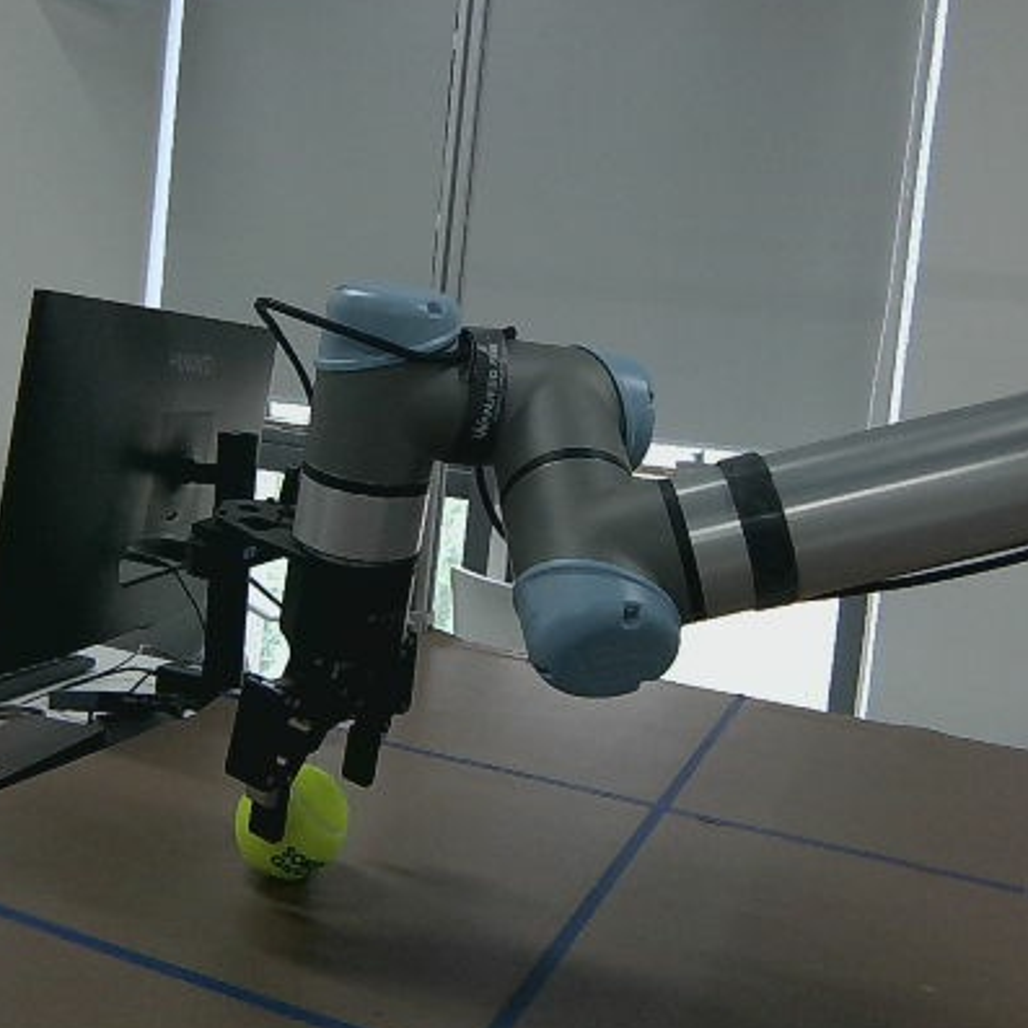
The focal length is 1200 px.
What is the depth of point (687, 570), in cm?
56.8
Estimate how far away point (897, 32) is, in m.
2.364
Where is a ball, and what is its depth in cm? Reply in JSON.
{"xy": [319, 811], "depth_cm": 72.5}
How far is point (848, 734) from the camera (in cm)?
118.2
